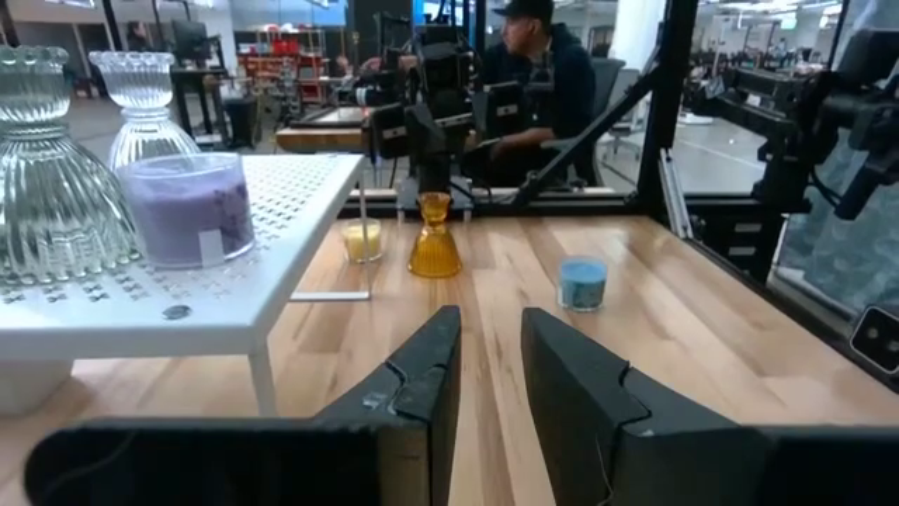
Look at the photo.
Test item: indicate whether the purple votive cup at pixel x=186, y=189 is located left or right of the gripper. left
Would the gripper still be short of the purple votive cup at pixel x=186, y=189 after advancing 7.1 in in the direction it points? No
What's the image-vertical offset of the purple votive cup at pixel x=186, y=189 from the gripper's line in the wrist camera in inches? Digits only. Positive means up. 0.7
